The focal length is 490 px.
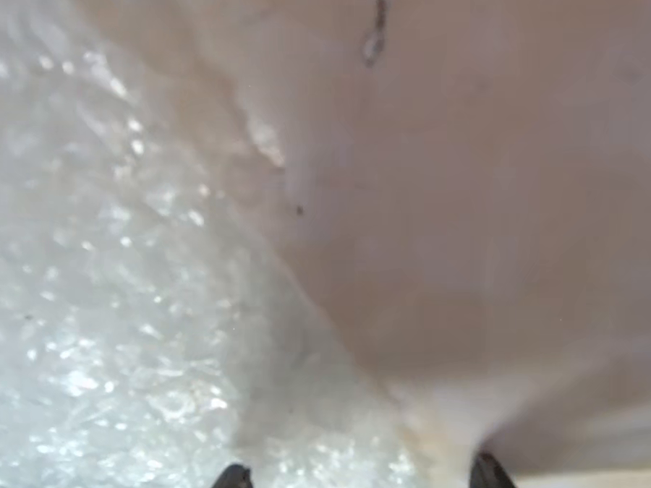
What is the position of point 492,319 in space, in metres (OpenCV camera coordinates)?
(0.025, 0.010, 0.070)

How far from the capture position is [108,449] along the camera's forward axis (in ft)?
0.39

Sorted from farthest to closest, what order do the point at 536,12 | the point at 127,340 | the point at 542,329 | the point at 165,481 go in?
the point at 165,481
the point at 127,340
the point at 542,329
the point at 536,12

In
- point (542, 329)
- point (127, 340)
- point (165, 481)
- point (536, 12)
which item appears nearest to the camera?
point (536, 12)

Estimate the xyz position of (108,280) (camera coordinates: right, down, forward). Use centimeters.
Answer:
(-3.5, 0.5, 8.3)

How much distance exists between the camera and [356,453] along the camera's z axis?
0.10 m

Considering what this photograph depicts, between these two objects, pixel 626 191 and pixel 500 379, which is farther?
pixel 500 379

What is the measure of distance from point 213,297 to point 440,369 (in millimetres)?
38

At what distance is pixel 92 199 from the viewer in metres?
0.07

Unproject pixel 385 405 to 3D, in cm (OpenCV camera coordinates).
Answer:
(1.1, 2.6, 8.7)

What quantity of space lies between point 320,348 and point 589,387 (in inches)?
1.69

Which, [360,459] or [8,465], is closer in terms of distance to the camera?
[360,459]

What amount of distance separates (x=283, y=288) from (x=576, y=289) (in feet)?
0.14

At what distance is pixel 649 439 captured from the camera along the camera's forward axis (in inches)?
3.07

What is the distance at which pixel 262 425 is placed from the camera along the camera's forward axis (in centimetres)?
10.0

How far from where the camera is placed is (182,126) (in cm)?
6.1

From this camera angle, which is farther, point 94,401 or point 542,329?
point 94,401

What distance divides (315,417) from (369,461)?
1.6 centimetres

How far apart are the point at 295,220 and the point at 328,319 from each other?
1.8cm

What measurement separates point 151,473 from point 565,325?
104 millimetres

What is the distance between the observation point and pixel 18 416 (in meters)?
0.12

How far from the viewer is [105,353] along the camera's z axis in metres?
0.10

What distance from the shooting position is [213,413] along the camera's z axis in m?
0.10
